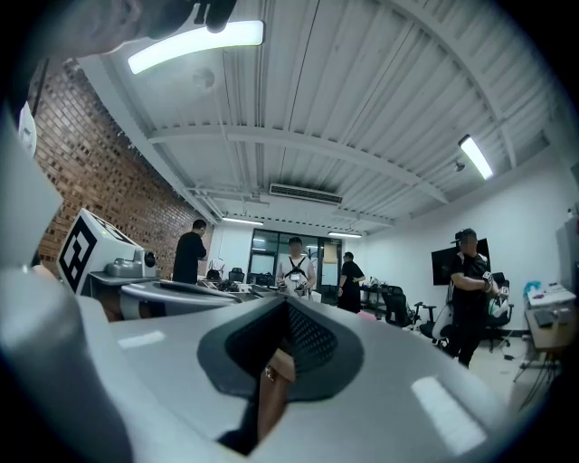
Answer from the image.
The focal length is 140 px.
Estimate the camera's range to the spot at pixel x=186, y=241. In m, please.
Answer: 1.591
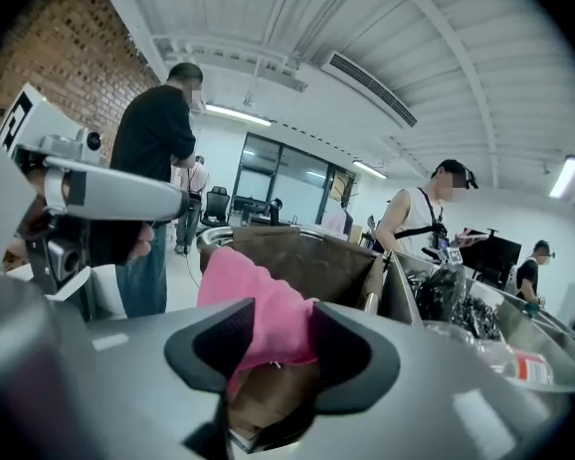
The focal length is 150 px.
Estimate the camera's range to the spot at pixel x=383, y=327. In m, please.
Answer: 0.058
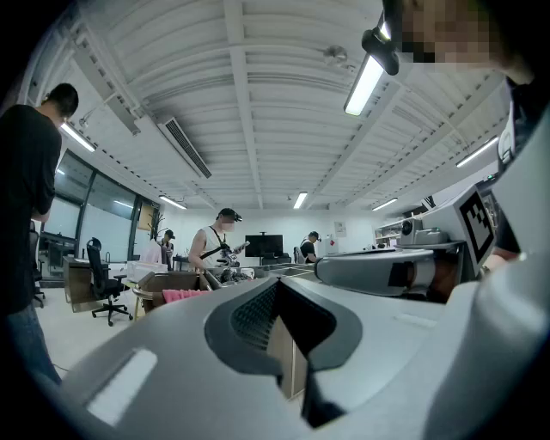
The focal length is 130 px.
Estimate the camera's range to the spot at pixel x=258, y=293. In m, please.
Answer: 0.077
